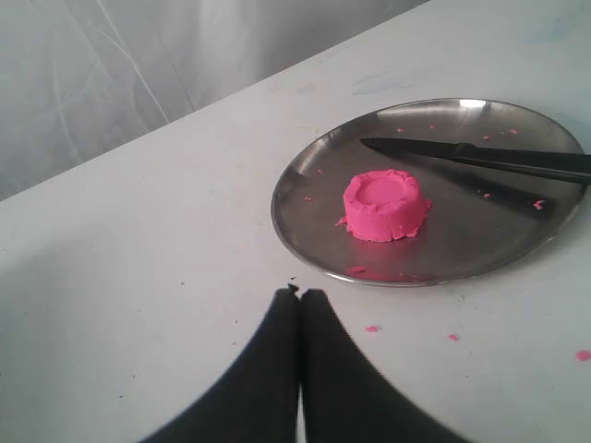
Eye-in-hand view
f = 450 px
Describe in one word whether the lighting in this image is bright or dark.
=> Bright
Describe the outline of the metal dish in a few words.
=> round with a thin rim
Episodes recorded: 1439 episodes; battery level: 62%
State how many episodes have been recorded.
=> 1439 episodes have been recorded.
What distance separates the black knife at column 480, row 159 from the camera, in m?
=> 0.369
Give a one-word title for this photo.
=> Tabletop
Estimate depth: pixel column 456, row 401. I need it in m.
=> 0.242
